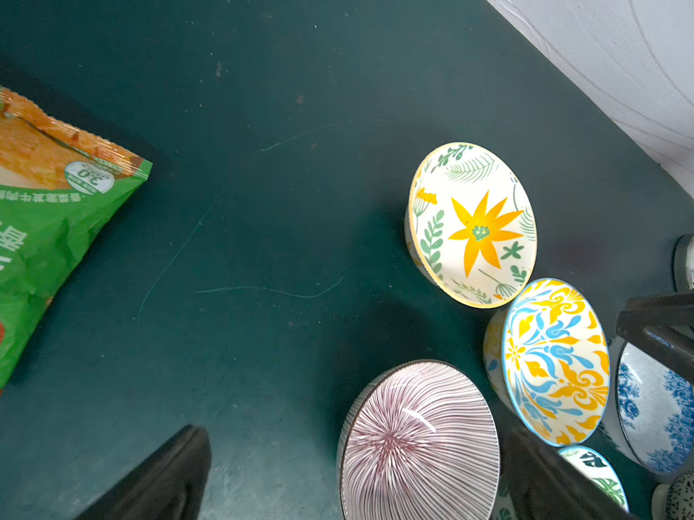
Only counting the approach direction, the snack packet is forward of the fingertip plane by 9.2 centimetres.
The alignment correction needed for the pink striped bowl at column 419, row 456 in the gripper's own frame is 4.5 centimetres right and 12.9 centimetres down.
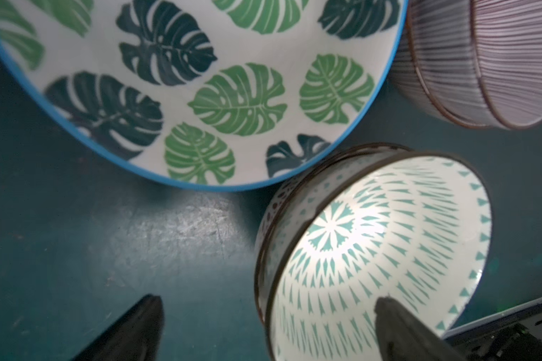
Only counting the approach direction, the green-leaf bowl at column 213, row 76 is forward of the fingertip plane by 6.0 centimetres.
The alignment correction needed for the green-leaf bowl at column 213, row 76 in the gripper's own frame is 2.7 centimetres left and 7.7 centimetres up.
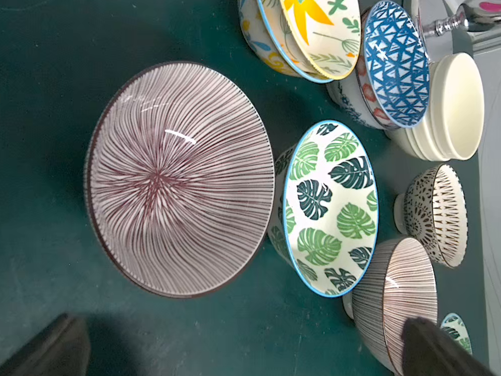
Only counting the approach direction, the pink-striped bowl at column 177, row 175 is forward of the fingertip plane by 12.0 centimetres.
